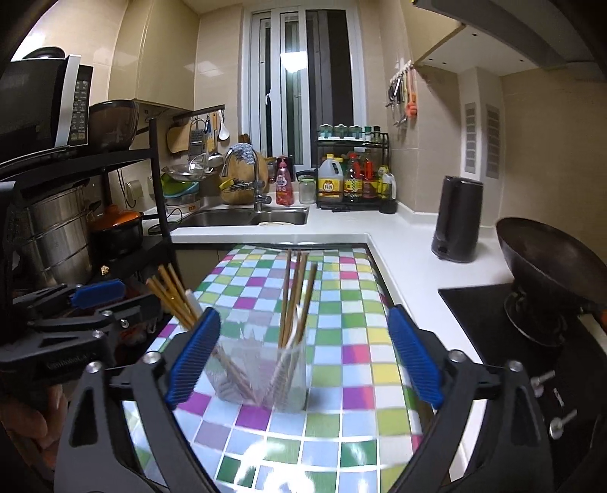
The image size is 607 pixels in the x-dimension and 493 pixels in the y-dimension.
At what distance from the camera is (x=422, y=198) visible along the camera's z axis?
872 mm

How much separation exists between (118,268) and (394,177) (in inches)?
50.99

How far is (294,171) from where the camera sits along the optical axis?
4.608 feet

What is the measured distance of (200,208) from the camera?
1.387m

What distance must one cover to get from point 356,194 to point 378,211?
0.484 ft

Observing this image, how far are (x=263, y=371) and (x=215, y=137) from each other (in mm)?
1398

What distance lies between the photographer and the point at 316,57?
111.8cm

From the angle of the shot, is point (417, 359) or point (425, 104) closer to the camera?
point (417, 359)

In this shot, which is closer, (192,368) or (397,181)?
(192,368)

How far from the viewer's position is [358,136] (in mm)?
1117

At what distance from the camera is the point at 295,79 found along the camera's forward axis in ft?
3.936

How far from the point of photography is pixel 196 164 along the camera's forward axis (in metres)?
1.255

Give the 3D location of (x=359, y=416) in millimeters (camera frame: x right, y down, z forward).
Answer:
(82, 243, 266)

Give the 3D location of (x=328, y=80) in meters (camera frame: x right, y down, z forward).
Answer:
(0.157, -1.055, 1.178)

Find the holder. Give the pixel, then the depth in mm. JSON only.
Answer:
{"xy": [262, 376], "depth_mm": 260}

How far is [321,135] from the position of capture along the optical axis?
1.125 m

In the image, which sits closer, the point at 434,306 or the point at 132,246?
the point at 434,306

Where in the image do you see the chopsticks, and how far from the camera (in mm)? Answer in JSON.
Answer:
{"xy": [296, 300], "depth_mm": 257}

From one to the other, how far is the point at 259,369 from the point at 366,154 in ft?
4.054
